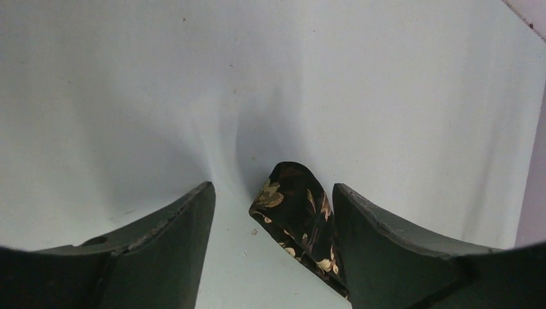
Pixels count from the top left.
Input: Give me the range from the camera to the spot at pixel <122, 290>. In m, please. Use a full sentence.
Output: The spot at pixel <122, 290> lies at roughly 0.061m from the camera.
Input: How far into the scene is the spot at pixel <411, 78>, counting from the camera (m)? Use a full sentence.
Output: The spot at pixel <411, 78> lies at roughly 0.251m from the camera.
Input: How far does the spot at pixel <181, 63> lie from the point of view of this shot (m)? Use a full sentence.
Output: The z-distance from the camera to the spot at pixel <181, 63> is 0.136m.
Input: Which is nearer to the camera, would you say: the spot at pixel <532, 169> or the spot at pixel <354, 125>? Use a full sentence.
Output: Weighing the spot at pixel <532, 169> against the spot at pixel <354, 125> for camera distance, the nearer is the spot at pixel <354, 125>.
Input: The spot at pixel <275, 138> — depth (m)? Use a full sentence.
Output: The spot at pixel <275, 138> is at a depth of 0.174m.
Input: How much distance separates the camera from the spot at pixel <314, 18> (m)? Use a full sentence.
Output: The range from the camera to the spot at pixel <314, 18> is 0.180m.
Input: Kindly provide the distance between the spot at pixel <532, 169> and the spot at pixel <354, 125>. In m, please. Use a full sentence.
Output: Measured point to point, the spot at pixel <532, 169> and the spot at pixel <354, 125> are 0.560m apart.
